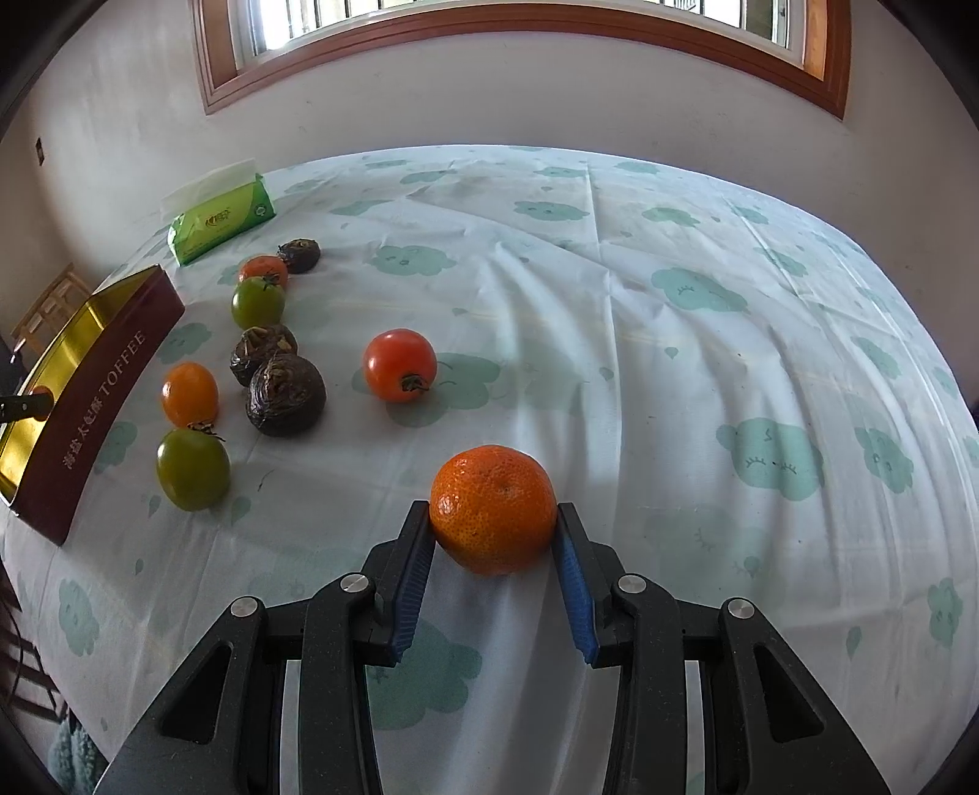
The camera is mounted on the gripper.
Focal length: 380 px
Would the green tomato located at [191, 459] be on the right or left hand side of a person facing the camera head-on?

right

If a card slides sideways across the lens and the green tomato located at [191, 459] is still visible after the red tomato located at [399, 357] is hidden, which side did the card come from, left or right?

right

